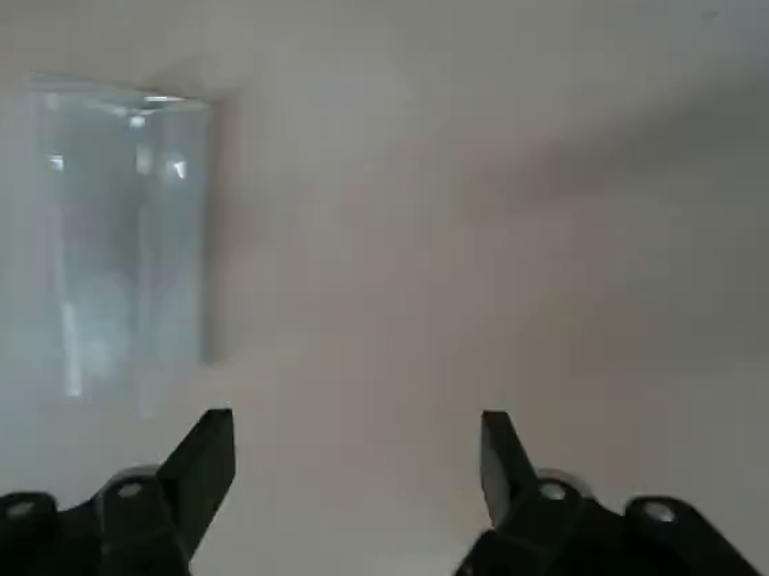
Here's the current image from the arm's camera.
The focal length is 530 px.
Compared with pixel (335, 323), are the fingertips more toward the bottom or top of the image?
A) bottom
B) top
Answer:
A) bottom
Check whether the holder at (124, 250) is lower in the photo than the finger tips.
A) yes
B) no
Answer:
B) no
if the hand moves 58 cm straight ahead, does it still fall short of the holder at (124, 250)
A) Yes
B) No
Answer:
B) No
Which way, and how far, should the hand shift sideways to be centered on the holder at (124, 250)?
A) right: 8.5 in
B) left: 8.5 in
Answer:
B) left: 8.5 in
